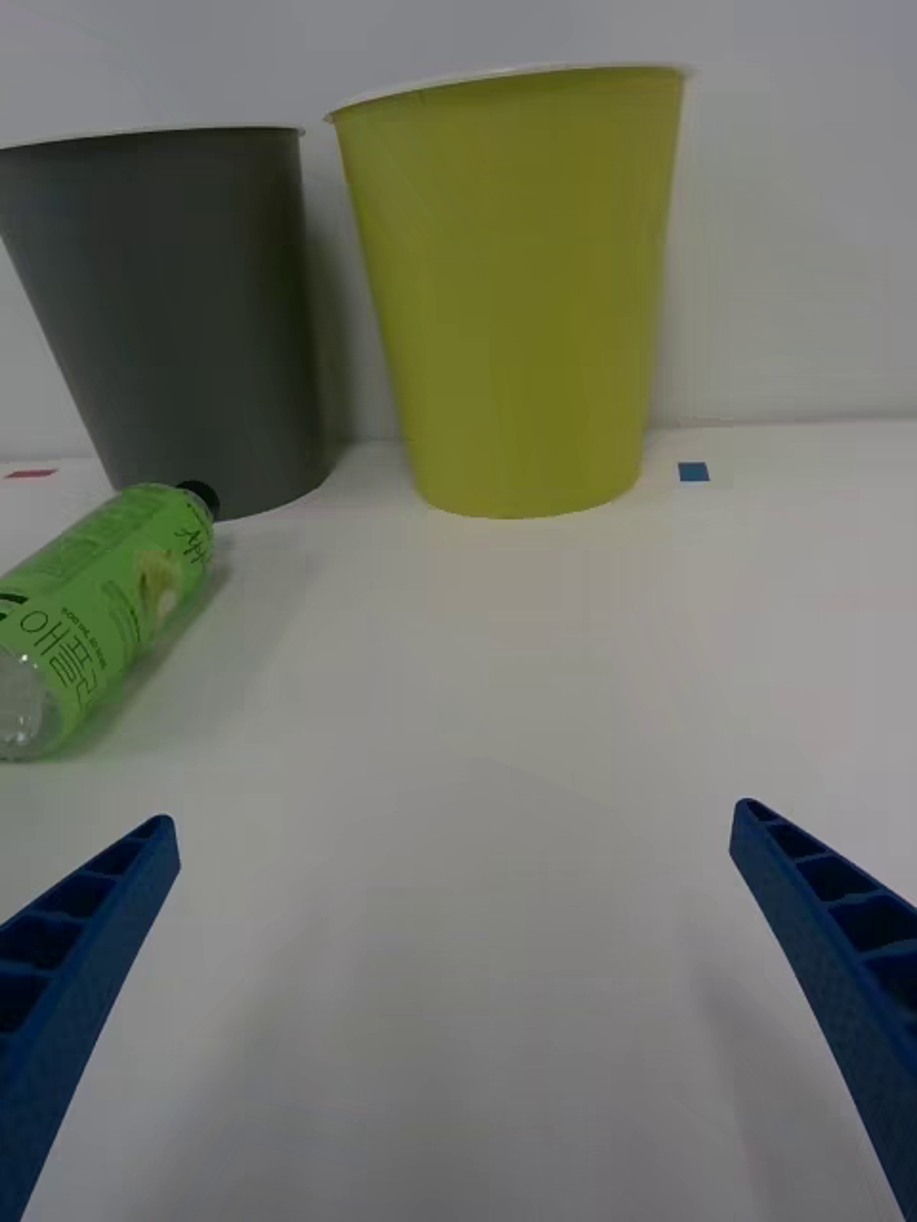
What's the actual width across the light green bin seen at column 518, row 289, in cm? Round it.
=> 17 centimetres
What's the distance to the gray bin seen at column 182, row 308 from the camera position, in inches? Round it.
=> 17 inches
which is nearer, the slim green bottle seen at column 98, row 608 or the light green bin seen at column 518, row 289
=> The slim green bottle
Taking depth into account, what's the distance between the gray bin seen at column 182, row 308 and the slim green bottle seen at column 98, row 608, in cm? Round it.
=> 22 centimetres
